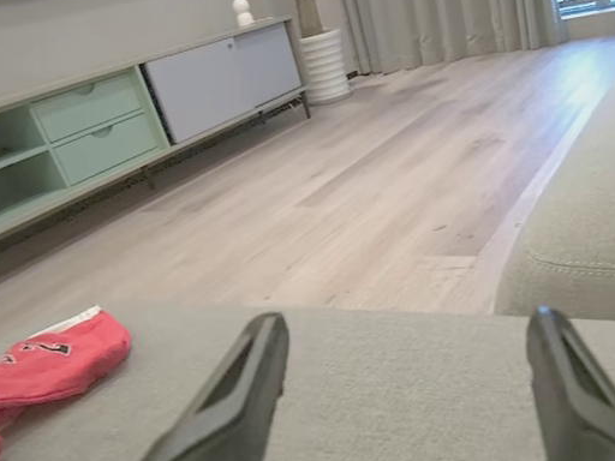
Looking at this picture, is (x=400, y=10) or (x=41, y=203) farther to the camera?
(x=400, y=10)

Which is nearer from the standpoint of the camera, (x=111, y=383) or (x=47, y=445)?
(x=47, y=445)

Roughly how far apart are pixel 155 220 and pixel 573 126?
1.470m

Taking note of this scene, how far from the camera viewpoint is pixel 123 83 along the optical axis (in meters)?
2.339

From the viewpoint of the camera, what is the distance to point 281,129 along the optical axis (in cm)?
309.7

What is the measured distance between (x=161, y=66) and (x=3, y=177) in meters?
0.700

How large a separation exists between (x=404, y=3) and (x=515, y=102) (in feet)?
5.682

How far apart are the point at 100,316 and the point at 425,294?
75.5 centimetres

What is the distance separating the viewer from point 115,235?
216.1cm

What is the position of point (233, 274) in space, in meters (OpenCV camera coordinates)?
(-0.185, 0.114, 1.548)

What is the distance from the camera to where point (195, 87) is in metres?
2.581

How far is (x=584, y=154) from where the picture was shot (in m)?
0.626

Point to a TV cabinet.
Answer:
(39, 150)

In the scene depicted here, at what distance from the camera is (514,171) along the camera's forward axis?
1.642m

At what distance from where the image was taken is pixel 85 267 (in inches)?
76.83

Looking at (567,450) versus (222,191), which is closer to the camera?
(567,450)

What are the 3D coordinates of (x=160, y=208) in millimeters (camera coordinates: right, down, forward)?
(-540, -78, 2332)

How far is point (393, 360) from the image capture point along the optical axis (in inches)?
12.92
